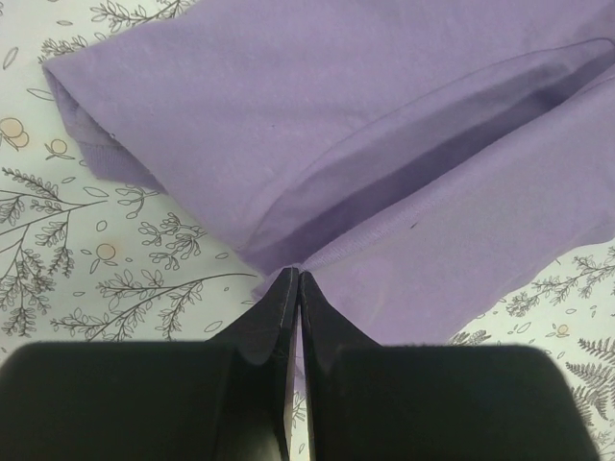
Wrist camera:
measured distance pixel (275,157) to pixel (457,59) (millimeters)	106
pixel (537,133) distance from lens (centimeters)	18.7
